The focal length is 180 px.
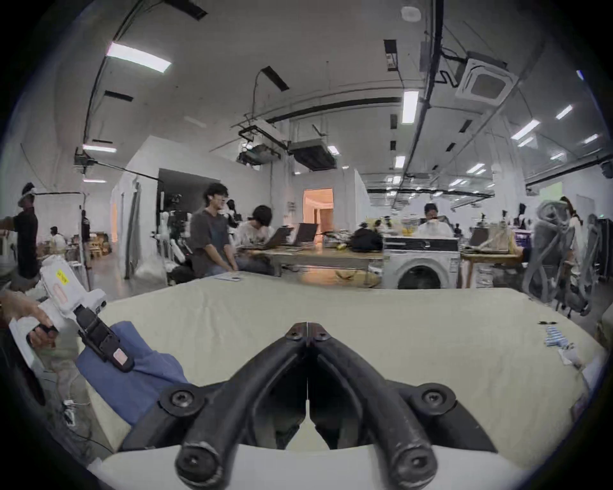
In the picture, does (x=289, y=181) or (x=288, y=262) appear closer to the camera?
(x=288, y=262)

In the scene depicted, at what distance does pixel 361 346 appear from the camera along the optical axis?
43.1 cm

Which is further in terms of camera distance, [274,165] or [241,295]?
[274,165]

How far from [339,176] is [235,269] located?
551.4 cm

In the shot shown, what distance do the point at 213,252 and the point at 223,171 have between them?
4.25m

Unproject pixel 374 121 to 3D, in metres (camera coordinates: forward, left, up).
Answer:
(5.188, -2.400, 4.400)

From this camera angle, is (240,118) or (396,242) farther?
(240,118)

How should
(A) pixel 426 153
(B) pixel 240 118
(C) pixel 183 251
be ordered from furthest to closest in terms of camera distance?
1. (A) pixel 426 153
2. (B) pixel 240 118
3. (C) pixel 183 251

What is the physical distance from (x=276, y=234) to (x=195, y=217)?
79.8cm

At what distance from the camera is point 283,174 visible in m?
6.16

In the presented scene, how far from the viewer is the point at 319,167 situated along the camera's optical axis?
6144mm

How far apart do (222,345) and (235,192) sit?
5437 mm

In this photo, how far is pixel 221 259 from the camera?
1519 millimetres

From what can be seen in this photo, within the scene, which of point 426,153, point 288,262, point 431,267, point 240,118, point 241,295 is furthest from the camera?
point 426,153

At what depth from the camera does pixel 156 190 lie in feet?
9.54

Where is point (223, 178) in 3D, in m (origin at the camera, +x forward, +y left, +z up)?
(4.706, 2.402, 1.932)

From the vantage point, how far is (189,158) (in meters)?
3.62

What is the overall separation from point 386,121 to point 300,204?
449.2 centimetres

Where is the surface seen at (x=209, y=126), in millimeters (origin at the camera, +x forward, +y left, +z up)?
(4203, 2913, 3569)

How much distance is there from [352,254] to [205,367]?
1.04 meters

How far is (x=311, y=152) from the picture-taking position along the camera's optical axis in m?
5.00

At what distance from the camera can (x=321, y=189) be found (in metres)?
6.34

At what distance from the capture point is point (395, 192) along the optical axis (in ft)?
23.43
